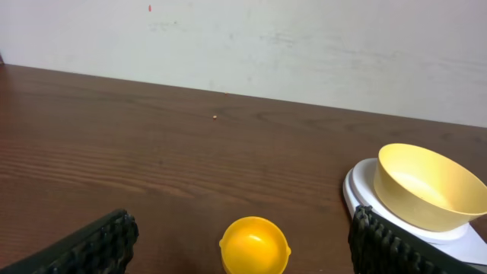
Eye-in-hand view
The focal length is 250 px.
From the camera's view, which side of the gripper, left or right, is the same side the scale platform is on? right
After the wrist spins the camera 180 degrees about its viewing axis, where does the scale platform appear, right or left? left
